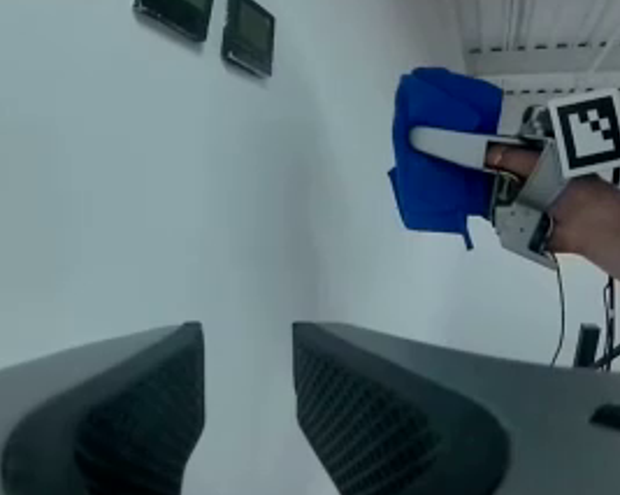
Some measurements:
depth of the spot at pixel (486, 1) (centimetres)	219
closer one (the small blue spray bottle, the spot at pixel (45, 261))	small blue spray bottle not found
